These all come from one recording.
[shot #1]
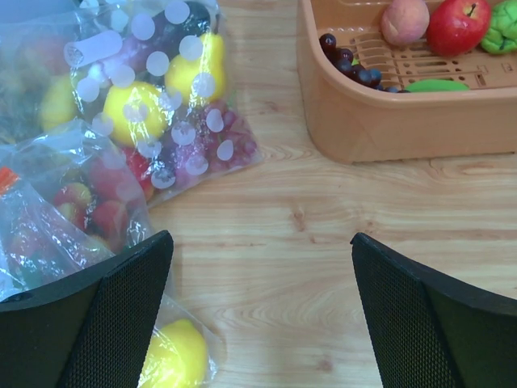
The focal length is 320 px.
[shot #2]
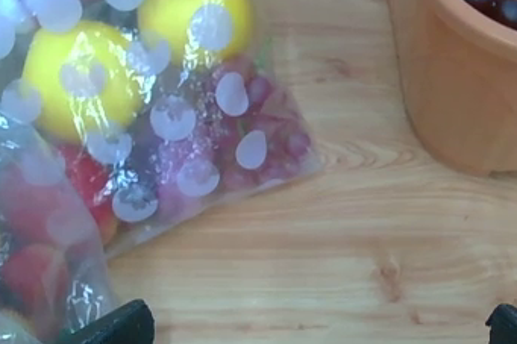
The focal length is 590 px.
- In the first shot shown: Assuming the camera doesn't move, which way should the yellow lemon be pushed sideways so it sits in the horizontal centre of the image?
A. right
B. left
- A
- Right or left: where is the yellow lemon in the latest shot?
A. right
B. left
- B
